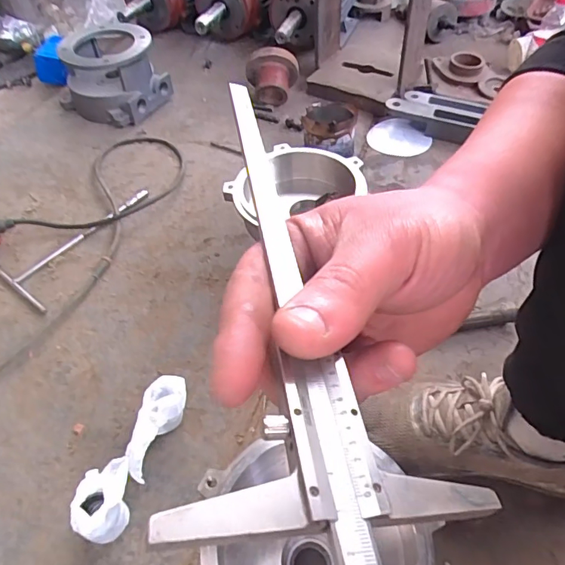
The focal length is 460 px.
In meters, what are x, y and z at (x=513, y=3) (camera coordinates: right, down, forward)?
(0.646, -0.780, 1.285)

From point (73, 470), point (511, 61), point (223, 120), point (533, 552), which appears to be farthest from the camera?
point (511, 61)

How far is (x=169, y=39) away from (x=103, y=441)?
108.3cm

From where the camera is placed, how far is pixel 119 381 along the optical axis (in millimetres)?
629

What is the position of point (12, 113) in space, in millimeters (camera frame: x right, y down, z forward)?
(-641, -400, 1089)

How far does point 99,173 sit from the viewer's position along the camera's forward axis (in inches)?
36.05

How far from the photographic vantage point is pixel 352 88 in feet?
3.305

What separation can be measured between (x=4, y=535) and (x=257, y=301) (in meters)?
0.539

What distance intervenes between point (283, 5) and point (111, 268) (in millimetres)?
758

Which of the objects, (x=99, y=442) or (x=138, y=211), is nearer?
(x=99, y=442)

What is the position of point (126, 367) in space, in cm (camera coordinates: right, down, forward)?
(-21.7, 11.8, 64.1)

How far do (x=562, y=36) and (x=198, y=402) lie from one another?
52.8 cm

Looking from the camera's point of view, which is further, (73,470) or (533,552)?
(73,470)

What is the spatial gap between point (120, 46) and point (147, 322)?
71.0cm

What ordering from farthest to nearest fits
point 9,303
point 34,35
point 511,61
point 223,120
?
point 34,35 → point 511,61 → point 223,120 → point 9,303

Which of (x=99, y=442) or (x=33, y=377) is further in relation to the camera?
(x=33, y=377)

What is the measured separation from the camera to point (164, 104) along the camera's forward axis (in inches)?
41.16

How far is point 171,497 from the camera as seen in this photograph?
20.64 inches

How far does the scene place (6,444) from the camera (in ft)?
1.903

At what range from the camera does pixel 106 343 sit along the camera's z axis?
66.5cm

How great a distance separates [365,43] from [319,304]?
118.4 centimetres

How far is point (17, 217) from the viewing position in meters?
0.840

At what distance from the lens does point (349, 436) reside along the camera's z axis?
0.138 meters
